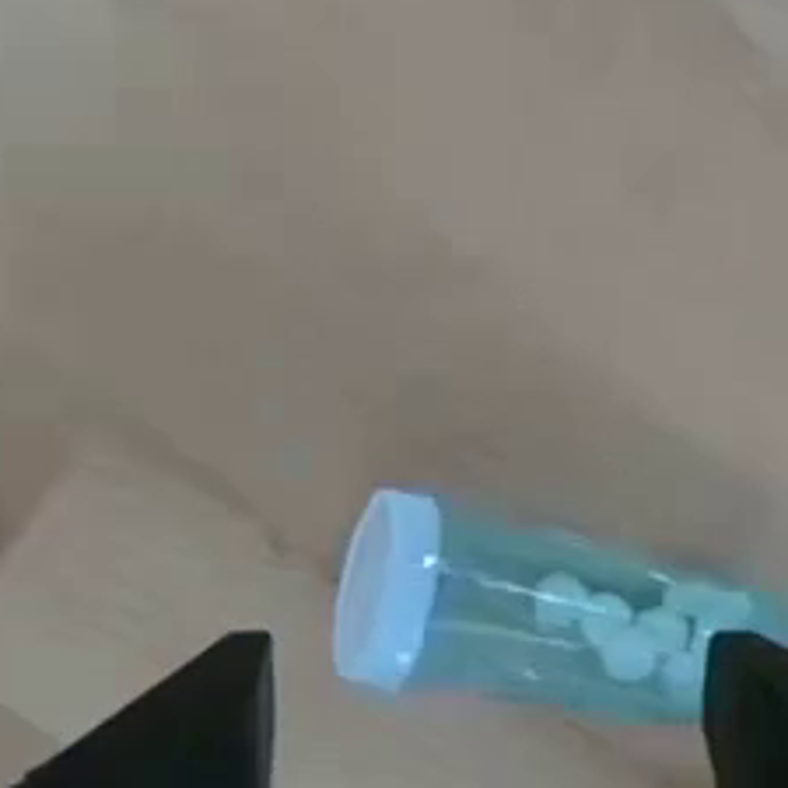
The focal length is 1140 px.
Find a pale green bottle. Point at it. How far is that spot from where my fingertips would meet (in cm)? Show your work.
Where the fingertips would meet: at (511, 673), depth: about 10.9 cm
Pale green bottle: at (541, 618), depth: about 16.0 cm
Forward = object depth - fingertip depth = 16.0 - 10.9 = 5.1 cm
Right of the fingertips: about 0.9 cm
Down from the fingertips: about 0.1 cm
Straight-line distance = sqrt(forward^2 + right^2 + down^2) = sqrt(5.1^2 + 0.9^2 + 0.1^2) = 5.2 cm
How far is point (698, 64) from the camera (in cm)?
15.1
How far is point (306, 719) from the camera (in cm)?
17.6
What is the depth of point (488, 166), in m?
0.153
